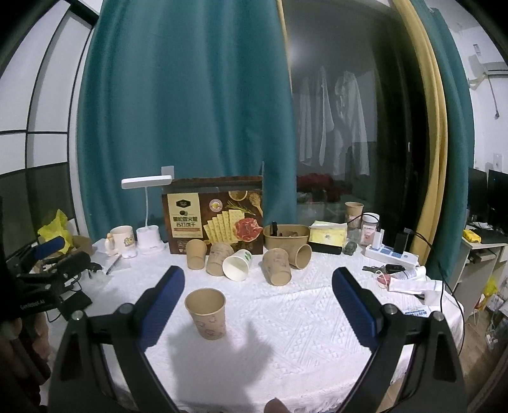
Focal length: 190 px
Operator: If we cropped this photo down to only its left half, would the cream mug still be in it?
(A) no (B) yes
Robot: B
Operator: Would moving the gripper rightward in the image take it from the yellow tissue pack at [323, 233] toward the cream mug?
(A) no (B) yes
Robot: A
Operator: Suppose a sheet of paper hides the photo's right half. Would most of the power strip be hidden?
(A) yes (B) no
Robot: A
